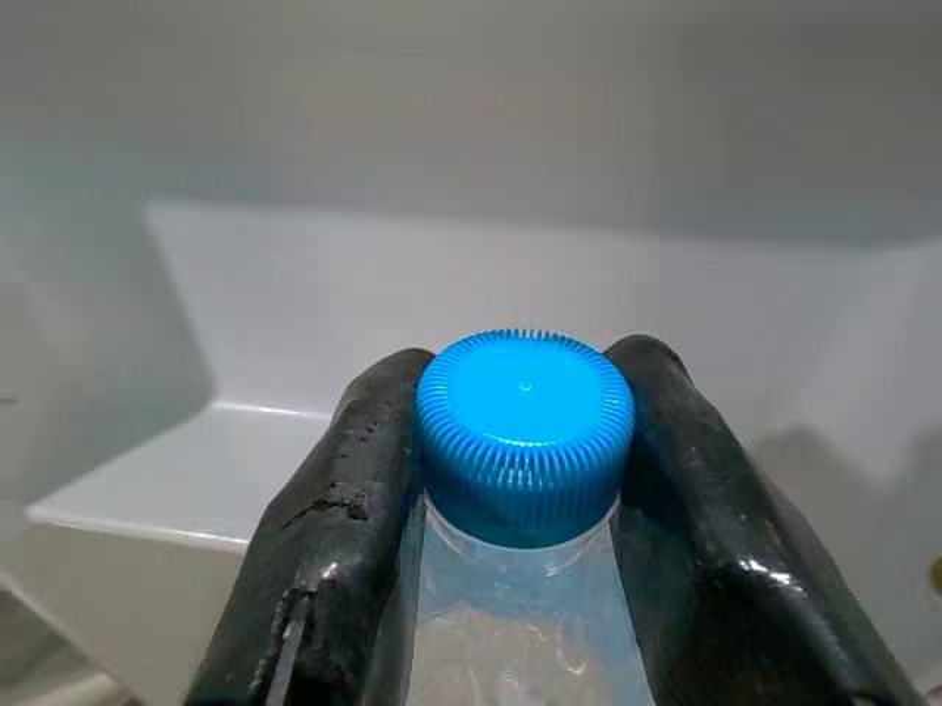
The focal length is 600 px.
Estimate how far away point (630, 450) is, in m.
0.077
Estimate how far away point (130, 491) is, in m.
0.245
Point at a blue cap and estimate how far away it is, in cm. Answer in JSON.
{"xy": [524, 411], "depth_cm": 7.6}
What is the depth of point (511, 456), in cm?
7.1
